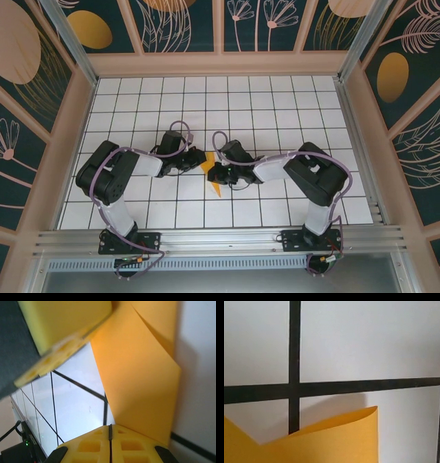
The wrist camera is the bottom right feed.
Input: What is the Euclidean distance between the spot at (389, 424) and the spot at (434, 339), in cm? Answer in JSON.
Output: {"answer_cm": 5.0}
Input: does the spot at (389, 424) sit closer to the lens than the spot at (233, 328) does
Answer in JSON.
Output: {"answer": false}
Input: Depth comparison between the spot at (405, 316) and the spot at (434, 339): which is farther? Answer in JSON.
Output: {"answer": "spot at (434, 339)"}
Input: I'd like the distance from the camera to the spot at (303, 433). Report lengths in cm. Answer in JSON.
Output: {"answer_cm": 8.8}
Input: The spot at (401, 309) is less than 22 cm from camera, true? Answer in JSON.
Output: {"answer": true}
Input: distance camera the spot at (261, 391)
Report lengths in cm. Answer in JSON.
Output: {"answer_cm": 8.0}
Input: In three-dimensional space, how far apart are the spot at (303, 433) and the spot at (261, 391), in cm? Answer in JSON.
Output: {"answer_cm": 1.7}
